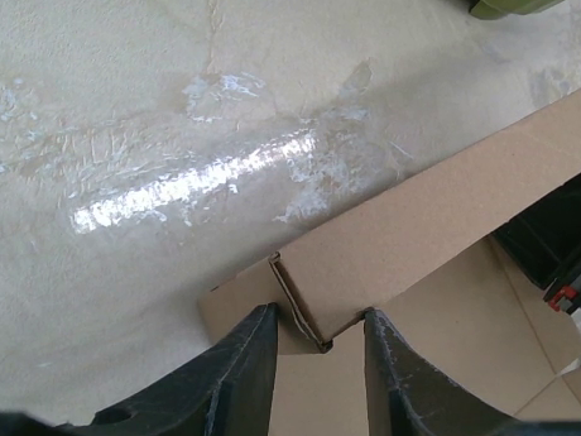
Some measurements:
Give me the fingertip distance to the box at [412, 253]. About 1.4 inches
